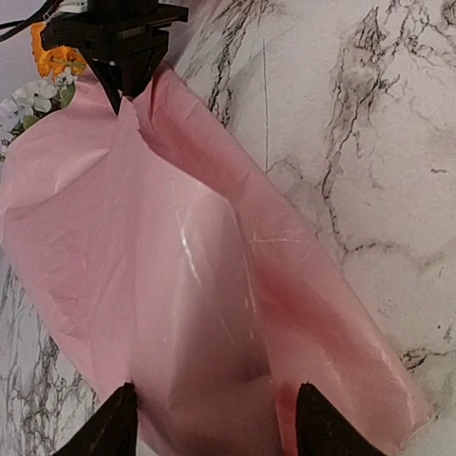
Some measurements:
### how far ahead of the gripper tips is the paper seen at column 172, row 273 along its axis
[centimetres]
Roughly 1.2 cm.

### Could you work out how far sideways the hand must move to line up with the paper (centimetres)?
That's 1.2 cm to the left.

### In the tool frame, what's the up-or-down component of the offset to the paper from the tool axis (centimetres)?
Target offset 4.1 cm up.

